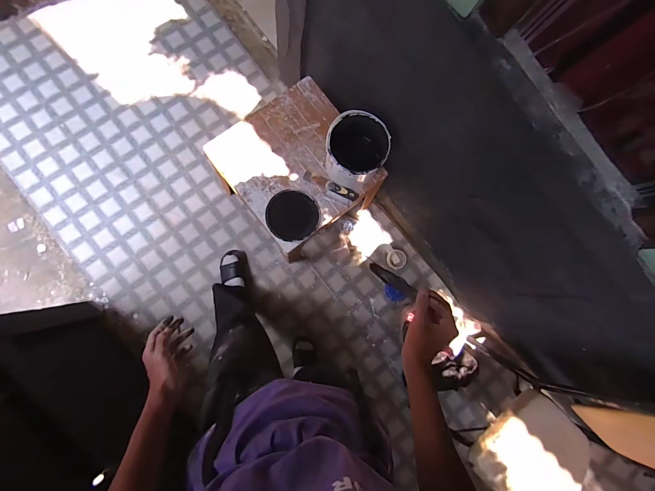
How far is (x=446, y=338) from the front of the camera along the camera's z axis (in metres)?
0.534

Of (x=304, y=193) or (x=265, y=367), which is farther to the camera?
(x=304, y=193)

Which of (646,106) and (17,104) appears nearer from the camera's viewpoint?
(646,106)

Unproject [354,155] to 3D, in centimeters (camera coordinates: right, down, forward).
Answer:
(9.0, -30.6, 106.3)

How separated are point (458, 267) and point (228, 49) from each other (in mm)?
1548

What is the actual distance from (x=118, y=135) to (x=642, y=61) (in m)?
1.817

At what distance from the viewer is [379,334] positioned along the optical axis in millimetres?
1544

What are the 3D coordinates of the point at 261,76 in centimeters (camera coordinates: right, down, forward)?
(-33.5, -86.1, 159.0)

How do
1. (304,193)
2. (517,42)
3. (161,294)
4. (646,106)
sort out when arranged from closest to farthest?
(646,106)
(517,42)
(304,193)
(161,294)

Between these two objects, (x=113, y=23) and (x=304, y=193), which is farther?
(x=113, y=23)

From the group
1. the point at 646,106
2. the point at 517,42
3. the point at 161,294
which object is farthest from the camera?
the point at 161,294

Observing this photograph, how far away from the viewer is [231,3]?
1635 mm

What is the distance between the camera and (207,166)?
150.5cm

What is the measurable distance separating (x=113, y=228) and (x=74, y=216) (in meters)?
0.186

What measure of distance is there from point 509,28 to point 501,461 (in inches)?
49.09

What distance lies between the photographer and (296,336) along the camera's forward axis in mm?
1494

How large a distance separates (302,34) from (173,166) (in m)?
0.828

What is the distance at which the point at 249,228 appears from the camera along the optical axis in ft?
4.878

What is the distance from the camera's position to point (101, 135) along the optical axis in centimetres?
148.8

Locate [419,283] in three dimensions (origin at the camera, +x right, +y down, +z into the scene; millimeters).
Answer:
(472, 196, 1600)

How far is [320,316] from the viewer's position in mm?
1518

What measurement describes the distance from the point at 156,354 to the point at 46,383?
57.8 cm

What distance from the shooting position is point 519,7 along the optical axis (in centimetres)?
58.5
